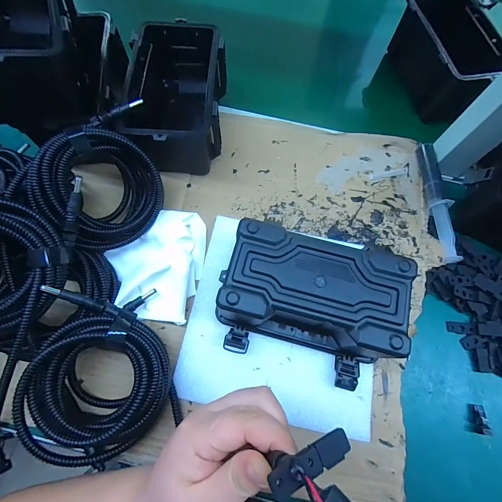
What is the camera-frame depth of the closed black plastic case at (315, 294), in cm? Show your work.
Edges: (217, 294), (410, 340)
Real span across the line of sight ~ 19.1 cm
Span in pixels = sqrt((410 - 217)**2 + (340 - 294)**2) = 198 px
Focal length ~ 290 px
Distance from the camera = focal length * real span / span in pixels = 290 * 19.1 / 198 = 28.0 cm
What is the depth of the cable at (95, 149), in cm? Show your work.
Edges: (36, 211), (149, 158)
Real span across the line of sight ~ 13.3 cm
Span in pixels = sqrt((149 - 36)**2 + (211 - 158)**2) = 125 px
Distance from the camera = focal length * real span / span in pixels = 290 * 13.3 / 125 = 30.9 cm
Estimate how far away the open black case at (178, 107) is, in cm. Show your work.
Edges: (176, 20), (176, 172)
Real span across the line of sight ~ 19.4 cm
Span in pixels = 172 - 20 = 152 px
Distance from the camera = focal length * real span / span in pixels = 290 * 19.4 / 152 = 37.0 cm
